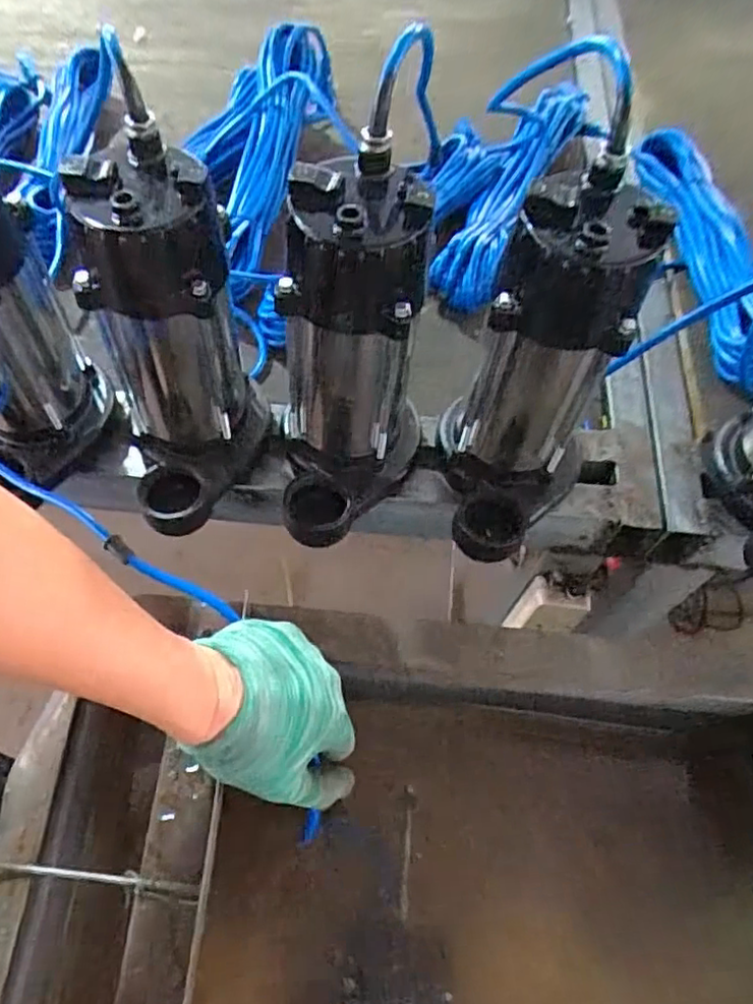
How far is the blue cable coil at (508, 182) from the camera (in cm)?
72.4
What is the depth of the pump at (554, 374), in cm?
47.1
